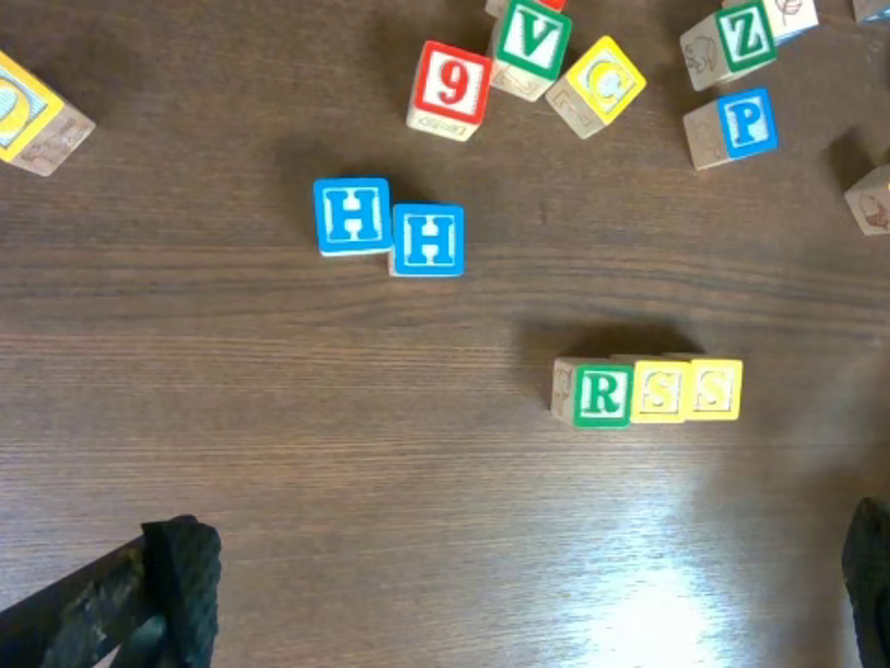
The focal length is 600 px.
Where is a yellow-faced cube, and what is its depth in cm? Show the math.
Position in the image: (711, 396)
Opposite edges: (708, 359), (708, 420)
Size in the image = 420 − 359 = 61 px
Actual size ≈ 3.1 cm
Distance = focal length × actual size / size in the image = 600 × 3.1 / 61 = 30.5 cm
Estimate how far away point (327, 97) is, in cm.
27.4
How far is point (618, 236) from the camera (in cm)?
31.9
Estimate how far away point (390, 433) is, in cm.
29.3
